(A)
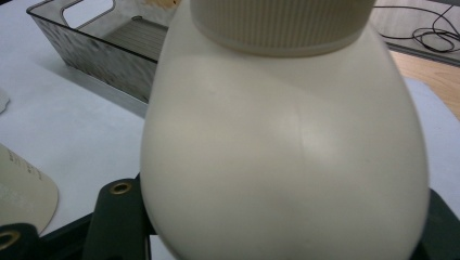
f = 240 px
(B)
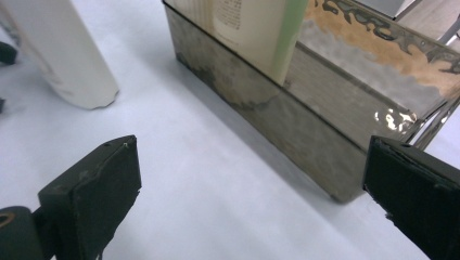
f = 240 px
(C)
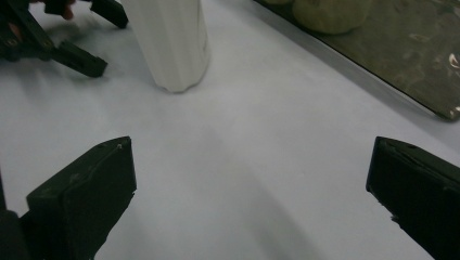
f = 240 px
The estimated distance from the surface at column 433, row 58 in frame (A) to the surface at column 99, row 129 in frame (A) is 162.6 cm.
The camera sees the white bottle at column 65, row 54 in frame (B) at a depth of 20.2 cm.
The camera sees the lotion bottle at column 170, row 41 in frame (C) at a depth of 17.8 cm.
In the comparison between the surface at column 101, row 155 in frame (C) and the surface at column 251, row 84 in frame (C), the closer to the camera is the surface at column 101, row 155 in frame (C).
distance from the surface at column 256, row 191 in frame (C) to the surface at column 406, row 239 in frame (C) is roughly 9.4 cm
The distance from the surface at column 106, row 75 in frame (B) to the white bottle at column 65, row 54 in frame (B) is 4.6 cm.
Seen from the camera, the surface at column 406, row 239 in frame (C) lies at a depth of 14.2 cm.
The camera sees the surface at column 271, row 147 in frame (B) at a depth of 23.5 cm.
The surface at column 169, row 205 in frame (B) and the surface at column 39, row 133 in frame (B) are 16.0 cm apart.
